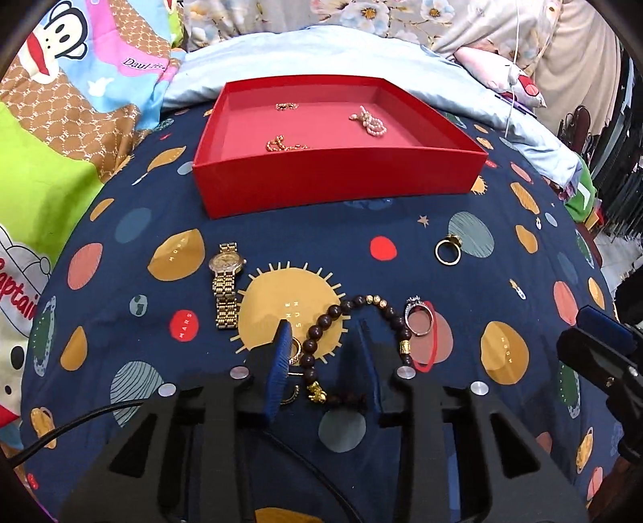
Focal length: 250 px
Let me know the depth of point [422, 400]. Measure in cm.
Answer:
6.2
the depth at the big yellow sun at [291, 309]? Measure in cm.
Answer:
13.8
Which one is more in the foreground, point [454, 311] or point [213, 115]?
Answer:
point [454, 311]
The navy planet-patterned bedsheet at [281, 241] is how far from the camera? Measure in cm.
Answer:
16.5
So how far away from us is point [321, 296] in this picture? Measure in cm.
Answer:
14.4
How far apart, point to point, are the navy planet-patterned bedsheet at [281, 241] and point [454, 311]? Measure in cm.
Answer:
12.5
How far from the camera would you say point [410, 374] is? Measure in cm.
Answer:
7.5
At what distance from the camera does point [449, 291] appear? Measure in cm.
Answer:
15.1
